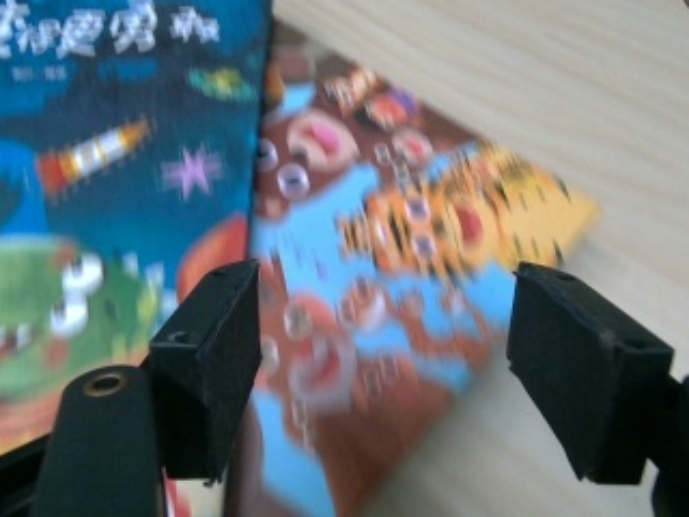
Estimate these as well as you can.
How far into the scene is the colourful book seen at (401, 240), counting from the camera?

15.9 cm.

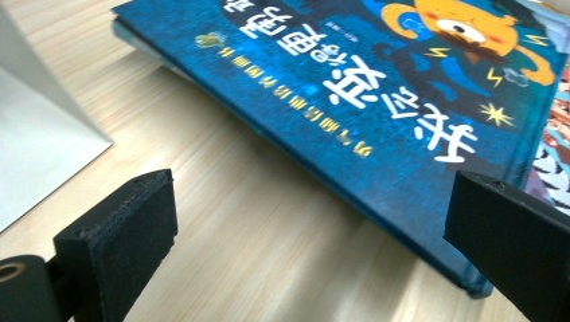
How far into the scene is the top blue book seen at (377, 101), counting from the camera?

15.4 cm.

